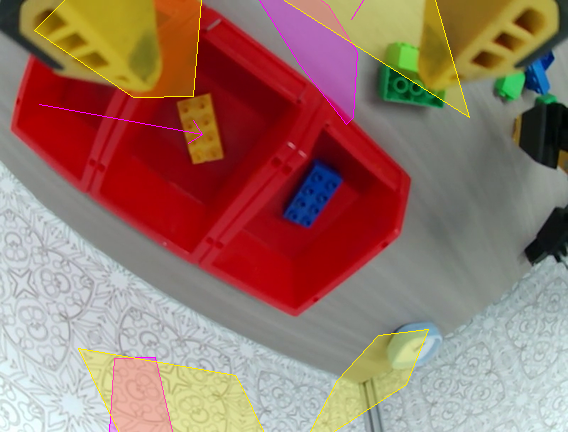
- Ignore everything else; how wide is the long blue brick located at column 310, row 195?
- 0.033 metres
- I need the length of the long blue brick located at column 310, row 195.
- 0.068 metres
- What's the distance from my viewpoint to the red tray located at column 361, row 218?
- 0.294 metres
